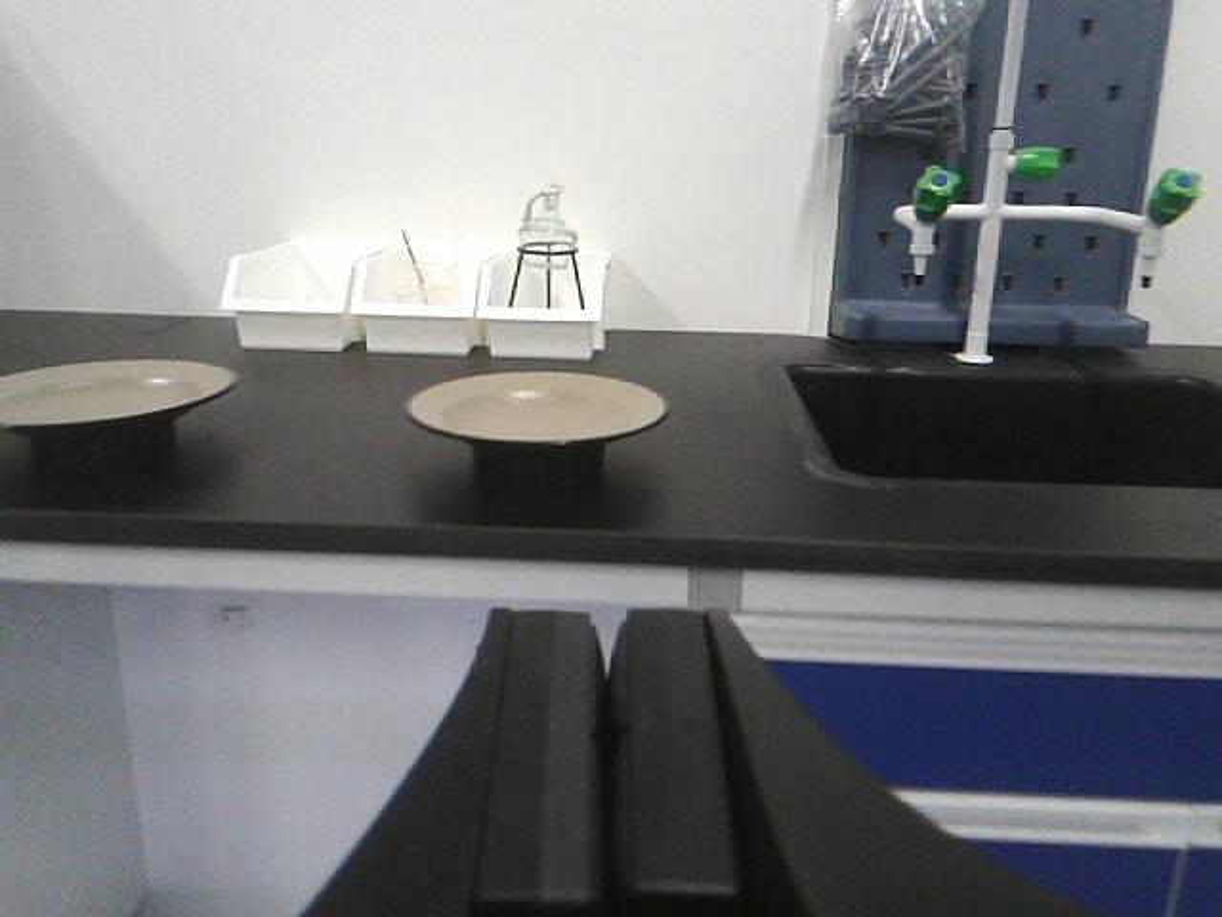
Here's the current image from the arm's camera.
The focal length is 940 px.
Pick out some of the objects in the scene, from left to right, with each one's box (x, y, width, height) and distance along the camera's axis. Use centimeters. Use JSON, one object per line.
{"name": "beige round plate", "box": [0, 359, 237, 73], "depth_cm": 85.7}
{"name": "black round stand", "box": [23, 416, 153, 60], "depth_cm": 81.6}
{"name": "white plastic bin", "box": [221, 241, 155, 111], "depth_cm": 133.5}
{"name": "white plastic bin", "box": [351, 239, 130, 116], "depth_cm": 117.9}
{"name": "beige round plate", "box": [405, 373, 261, 72], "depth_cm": 86.4}
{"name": "black round stand", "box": [472, 441, 133, 48], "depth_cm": 76.7}
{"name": "white plastic bin", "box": [477, 250, 134, 109], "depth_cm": 117.3}
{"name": "black sink", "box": [789, 365, 433, 124], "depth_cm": 118.2}
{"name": "blue pegboard", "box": [829, 0, 343, 346], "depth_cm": 124.7}
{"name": "clear plastic bag", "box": [829, 0, 156, 149], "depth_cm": 119.7}
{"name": "white tap with green knobs", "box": [894, 0, 307, 365], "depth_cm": 96.6}

